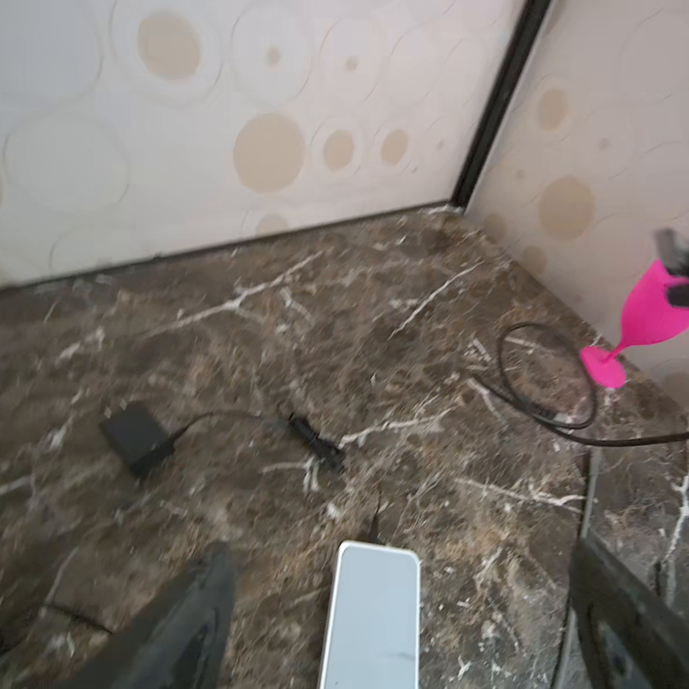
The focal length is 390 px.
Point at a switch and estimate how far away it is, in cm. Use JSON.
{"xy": [371, 614], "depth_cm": 29.8}
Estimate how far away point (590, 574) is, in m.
0.085
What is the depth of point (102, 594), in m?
0.278
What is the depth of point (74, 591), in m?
0.274
